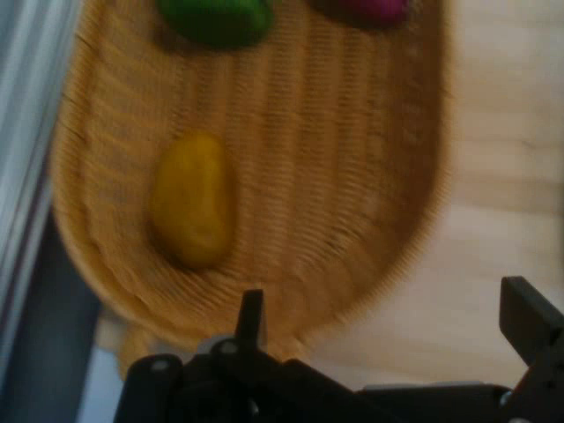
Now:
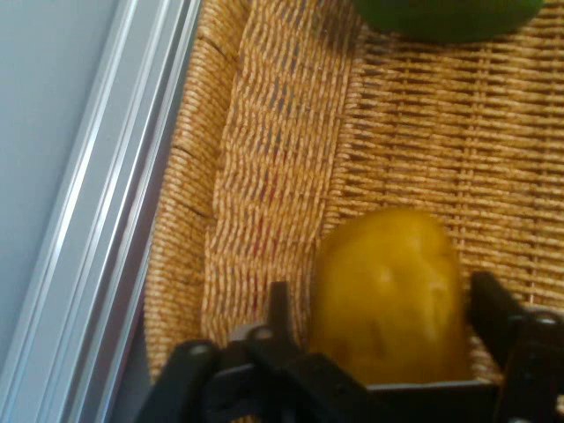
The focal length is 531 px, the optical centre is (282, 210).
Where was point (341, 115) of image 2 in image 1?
[165, 86]
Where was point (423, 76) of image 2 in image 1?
[211, 64]
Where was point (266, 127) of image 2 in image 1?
[118, 90]
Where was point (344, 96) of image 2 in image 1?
[166, 74]
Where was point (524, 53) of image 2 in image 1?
[263, 53]
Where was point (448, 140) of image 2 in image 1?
[223, 99]
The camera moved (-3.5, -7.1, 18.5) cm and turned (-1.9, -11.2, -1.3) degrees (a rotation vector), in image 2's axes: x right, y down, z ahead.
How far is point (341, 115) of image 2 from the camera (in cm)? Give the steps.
Same point in image 1: (165, 86)
Lens distortion: small
Corrected for the turn = (165, 86) rotated by (1.9, 11.2, 1.3) degrees = (273, 69)
Disparity in x = 273 − 341 = -68 px
Pixels from centre = 273 − 282 = -9 px
Depth = (focal length × move right − pixels from centre × move ahead) / disparity = (531 × (-3.5) − (-9) × 18.5) / (-68) = (-1858.5 − (-166.5)) / (-68) = -1692 / (-68) = 24.9 cm
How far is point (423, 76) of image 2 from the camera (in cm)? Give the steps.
Same point in image 1: (211, 64)
Lens distortion: small
Corrected for the turn = (211, 64) rotated by (1.9, 11.2, 1.3) degrees = (319, 45)
Disparity in x = 319 − 423 = -104 px
Pixels from centre = 319 − 282 = 37 px
Depth = (focal length × move right − pixels from centre × move ahead) / disparity = (531 × (-3.5) − 37 × 18.5) / (-104) = (-1858.5 − 684.5) / (-104) = -2543 / (-104) = 24.5 cm
